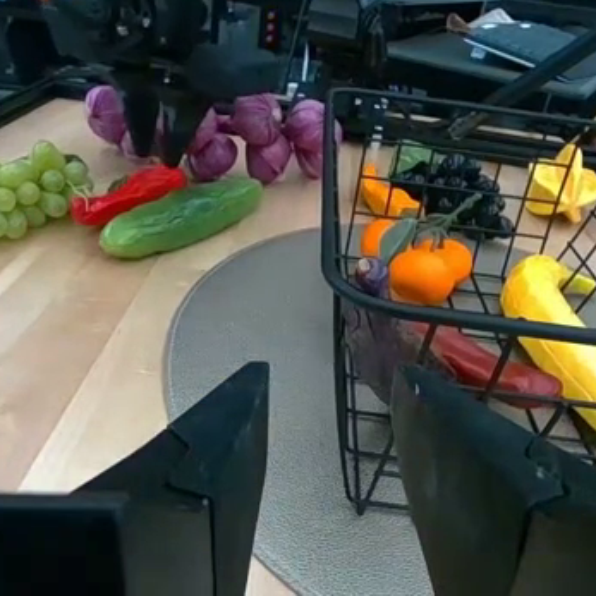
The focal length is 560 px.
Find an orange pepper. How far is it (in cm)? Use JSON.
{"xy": [375, 186], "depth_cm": 54.2}
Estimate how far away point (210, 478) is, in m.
0.062
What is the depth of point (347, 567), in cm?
23.2
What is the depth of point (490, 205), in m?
0.498
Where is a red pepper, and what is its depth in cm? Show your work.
Position in the image: (153, 181)
Edge pixels: (72, 218), (183, 171)
Span in pixels = √((183 - 72)² + (218 - 171)²) = 121 px
True span ≈ 10.0 cm
Distance from the camera = focal length · true span / span in pixels = 560 · 10.0 / 121 = 46.3 cm
